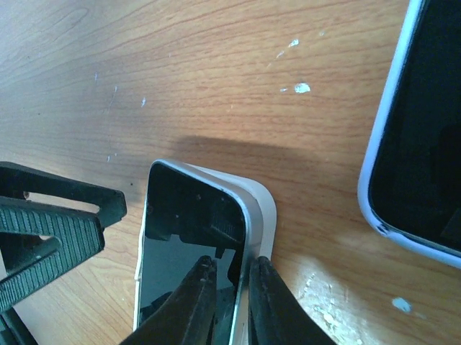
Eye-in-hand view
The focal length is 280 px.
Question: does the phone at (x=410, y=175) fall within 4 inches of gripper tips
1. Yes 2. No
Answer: 1. Yes

